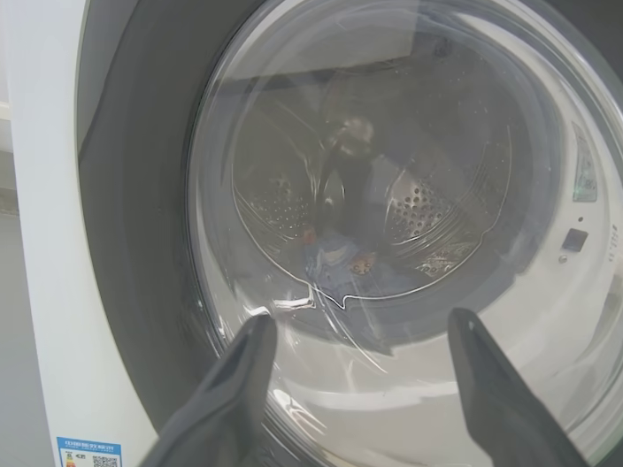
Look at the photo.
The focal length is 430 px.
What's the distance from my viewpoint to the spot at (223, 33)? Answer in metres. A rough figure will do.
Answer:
0.32m.
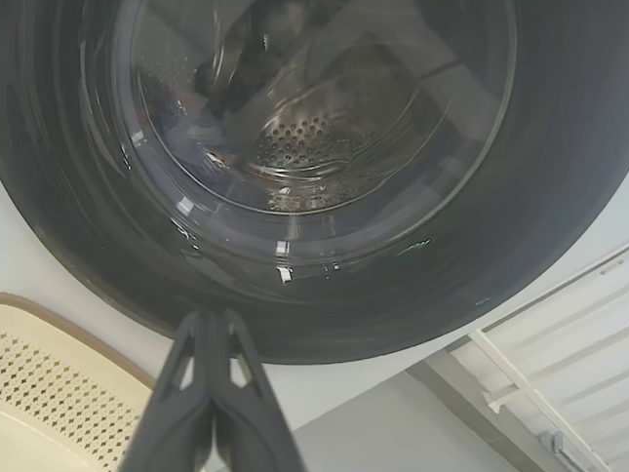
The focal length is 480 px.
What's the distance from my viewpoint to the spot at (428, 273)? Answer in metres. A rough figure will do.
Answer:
0.44m.
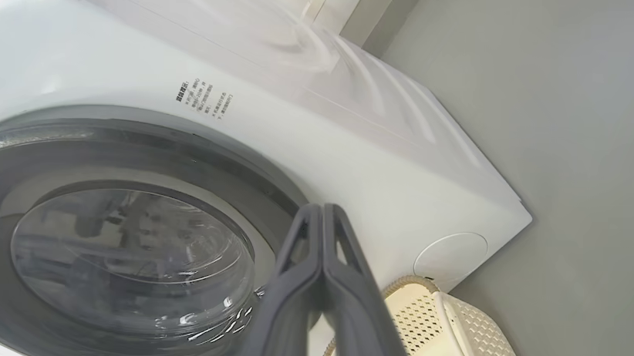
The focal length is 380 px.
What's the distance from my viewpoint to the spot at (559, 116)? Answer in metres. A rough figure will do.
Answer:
0.58m.
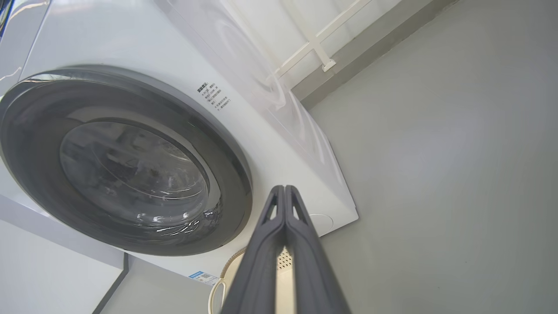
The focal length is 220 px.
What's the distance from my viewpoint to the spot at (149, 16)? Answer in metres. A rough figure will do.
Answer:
0.27m.
